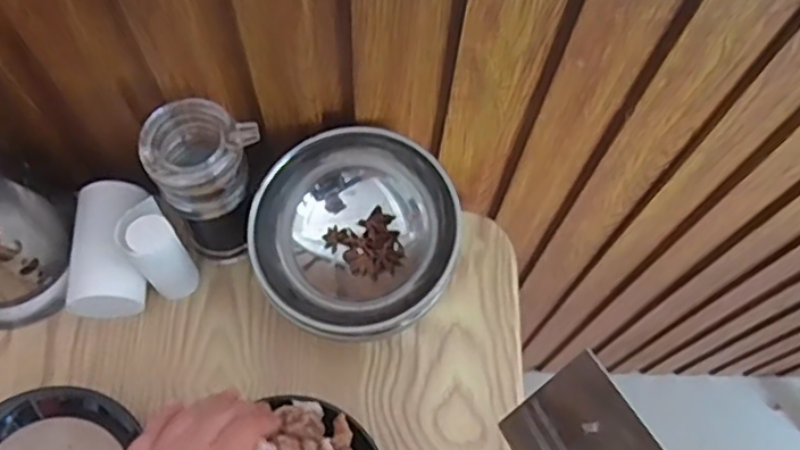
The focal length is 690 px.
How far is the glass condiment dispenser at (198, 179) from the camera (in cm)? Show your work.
Endpoints: (201, 97), (202, 254)
Actual size ~ 10.9 cm
Size in pixels = sqrt((202 - 201)**2 + (254 - 97)**2) = 157 px
Depth = focal length * actual size / size in pixels = 690 * 10.9 / 157 = 47.9 cm
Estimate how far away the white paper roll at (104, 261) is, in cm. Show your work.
Endpoints: (119, 180), (103, 318)
Actual size ~ 10.5 cm
Size in pixels = sqrt((119 - 103)**2 + (318 - 180)**2) = 139 px
Depth = focal length * actual size / size in pixels = 690 * 10.5 / 139 = 52.1 cm
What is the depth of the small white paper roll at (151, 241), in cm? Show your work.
Endpoints: (128, 209), (185, 297)
Actual size ~ 7.6 cm
Size in pixels = sqrt((185 - 128)**2 + (297 - 209)**2) = 105 px
Depth = focal length * actual size / size in pixels = 690 * 7.6 / 105 = 49.9 cm
